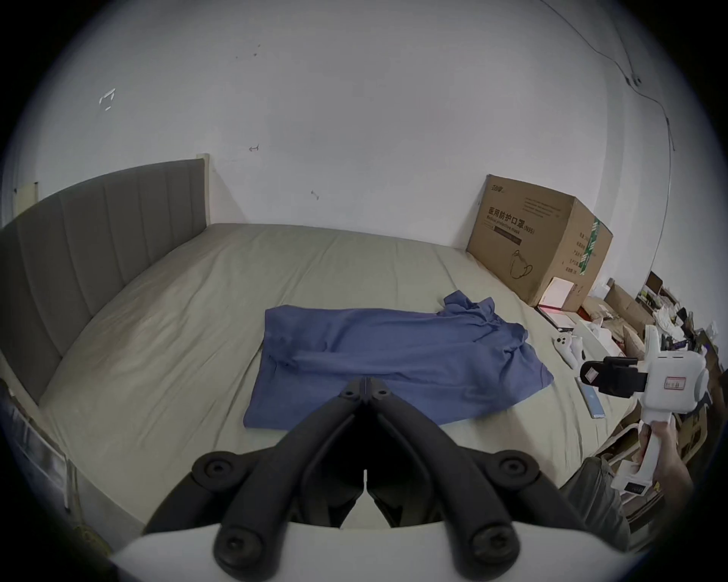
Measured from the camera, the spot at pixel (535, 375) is 371 millimetres away.
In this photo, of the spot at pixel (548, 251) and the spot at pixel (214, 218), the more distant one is the spot at pixel (214, 218).
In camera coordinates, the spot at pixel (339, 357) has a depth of 368 millimetres.
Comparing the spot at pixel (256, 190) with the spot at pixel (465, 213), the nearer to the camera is the spot at pixel (256, 190).
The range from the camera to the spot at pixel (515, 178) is 1004 millimetres.
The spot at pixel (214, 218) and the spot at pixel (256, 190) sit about 293 millimetres from each other.
